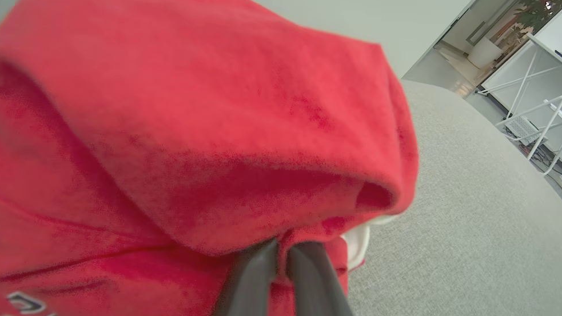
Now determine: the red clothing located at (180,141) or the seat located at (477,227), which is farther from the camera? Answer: The seat, it's more distant.
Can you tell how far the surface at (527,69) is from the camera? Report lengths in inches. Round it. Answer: 120 in from the camera.
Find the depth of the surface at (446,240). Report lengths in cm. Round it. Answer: Somewhere near 26 cm.
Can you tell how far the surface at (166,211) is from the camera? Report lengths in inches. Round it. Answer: 3 in or so.
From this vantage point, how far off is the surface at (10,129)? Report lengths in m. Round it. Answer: Roughly 0.06 m from the viewpoint.
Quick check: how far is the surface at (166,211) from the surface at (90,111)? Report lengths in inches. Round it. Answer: Approximately 1 in.
